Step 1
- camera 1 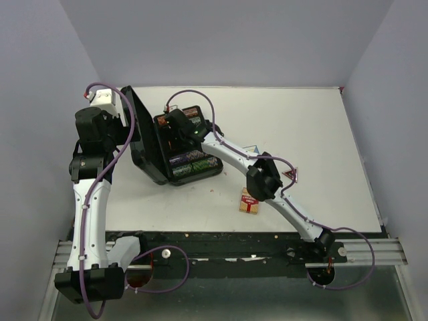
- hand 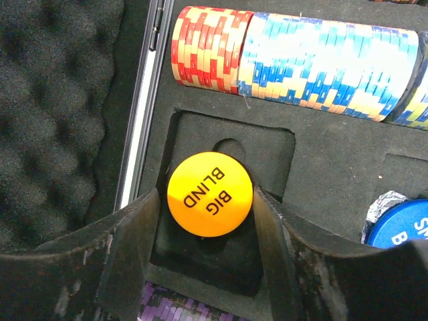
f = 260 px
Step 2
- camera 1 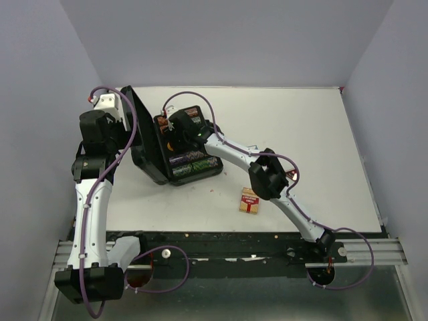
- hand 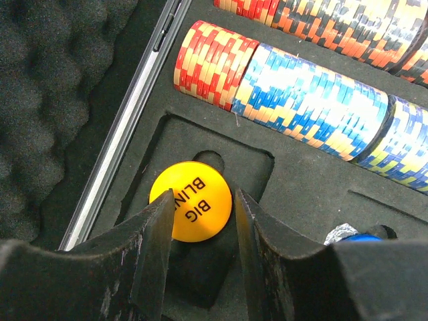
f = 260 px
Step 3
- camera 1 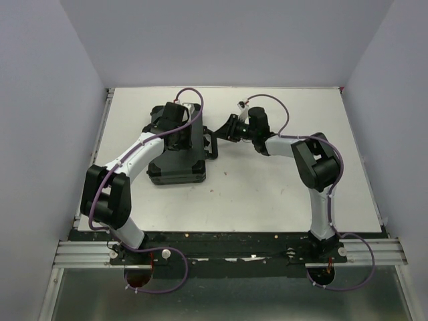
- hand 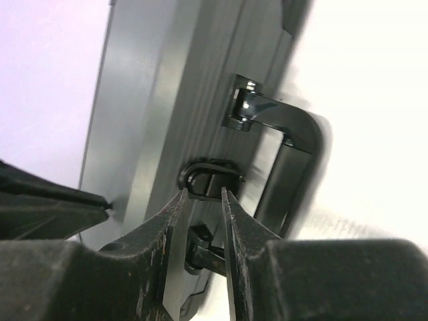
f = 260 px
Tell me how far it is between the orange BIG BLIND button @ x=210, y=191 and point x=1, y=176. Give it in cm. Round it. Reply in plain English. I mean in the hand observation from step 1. Close to 9 cm.
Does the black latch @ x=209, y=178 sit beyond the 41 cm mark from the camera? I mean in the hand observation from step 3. No
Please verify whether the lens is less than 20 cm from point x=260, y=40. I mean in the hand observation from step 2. Yes
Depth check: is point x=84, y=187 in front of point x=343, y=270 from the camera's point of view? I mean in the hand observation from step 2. No
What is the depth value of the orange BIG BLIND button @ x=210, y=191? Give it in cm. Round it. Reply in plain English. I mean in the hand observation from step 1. The camera is 14 cm from the orange BIG BLIND button @ x=210, y=191.
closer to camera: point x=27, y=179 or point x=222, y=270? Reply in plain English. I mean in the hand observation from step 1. Point x=27, y=179 is closest.
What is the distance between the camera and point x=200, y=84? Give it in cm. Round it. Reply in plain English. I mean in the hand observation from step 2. Close to 13 cm.
